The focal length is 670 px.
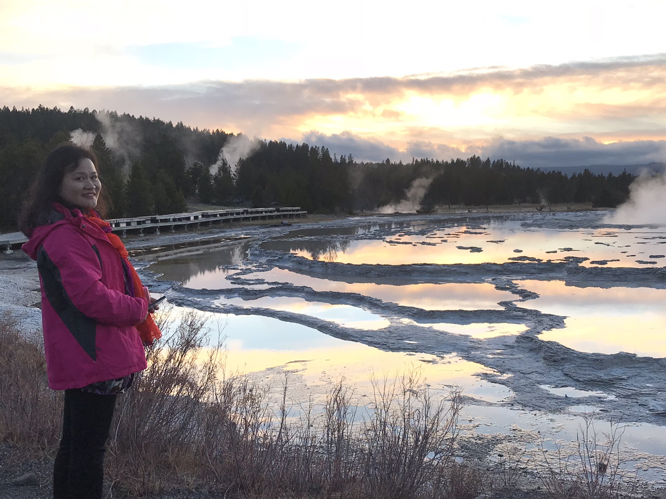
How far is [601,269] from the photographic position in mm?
18838

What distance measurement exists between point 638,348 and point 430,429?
6.85 metres

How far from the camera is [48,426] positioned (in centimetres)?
563

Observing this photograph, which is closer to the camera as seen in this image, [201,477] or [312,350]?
[201,477]

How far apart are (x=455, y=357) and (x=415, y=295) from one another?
6.10 metres

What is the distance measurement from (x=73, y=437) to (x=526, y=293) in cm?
1391

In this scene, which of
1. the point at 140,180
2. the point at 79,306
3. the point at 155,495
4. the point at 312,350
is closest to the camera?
the point at 79,306

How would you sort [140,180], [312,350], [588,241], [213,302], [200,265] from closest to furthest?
[312,350] < [213,302] < [200,265] < [588,241] < [140,180]

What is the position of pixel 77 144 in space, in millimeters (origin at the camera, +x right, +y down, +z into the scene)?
(-1321, -547, 3531)

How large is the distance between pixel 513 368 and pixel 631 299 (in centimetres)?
704

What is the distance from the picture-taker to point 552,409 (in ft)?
25.8

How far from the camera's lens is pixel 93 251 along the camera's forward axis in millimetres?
3135

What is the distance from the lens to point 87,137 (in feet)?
205

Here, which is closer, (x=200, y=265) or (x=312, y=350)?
(x=312, y=350)

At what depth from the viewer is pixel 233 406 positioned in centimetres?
800

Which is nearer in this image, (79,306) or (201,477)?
(79,306)

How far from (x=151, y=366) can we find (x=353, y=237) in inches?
1232

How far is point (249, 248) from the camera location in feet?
102

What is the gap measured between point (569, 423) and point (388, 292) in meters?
9.72

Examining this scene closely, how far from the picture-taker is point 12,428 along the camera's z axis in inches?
221

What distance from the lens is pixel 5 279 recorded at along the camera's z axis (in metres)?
19.1

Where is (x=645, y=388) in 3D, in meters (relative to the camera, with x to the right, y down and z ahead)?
(4.02, 1.79, 8.46)

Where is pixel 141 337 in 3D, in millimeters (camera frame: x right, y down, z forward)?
(-970, 446, 3438)
